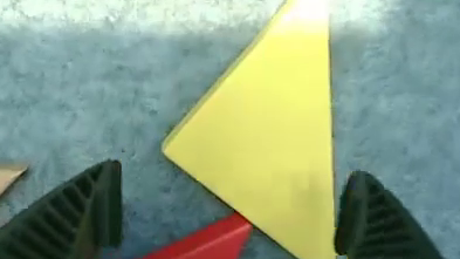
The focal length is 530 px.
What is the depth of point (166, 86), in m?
0.156
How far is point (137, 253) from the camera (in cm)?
16.9
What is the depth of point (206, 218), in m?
0.165
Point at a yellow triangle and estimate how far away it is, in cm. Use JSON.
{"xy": [253, 141], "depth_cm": 15.2}
